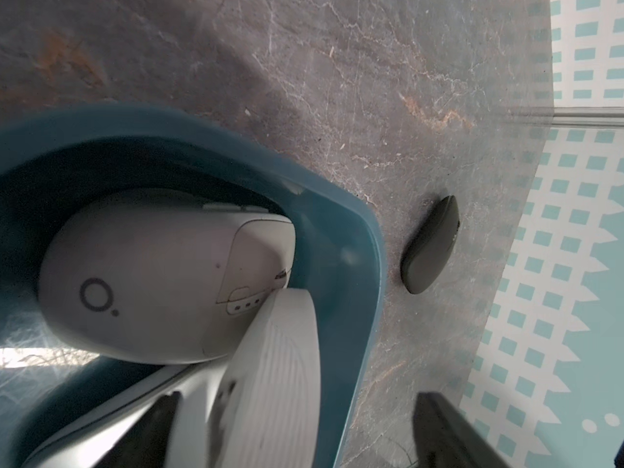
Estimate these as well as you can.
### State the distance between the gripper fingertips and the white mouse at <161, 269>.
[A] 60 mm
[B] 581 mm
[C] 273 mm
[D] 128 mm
A

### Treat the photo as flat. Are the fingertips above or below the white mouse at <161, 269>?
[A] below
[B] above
A

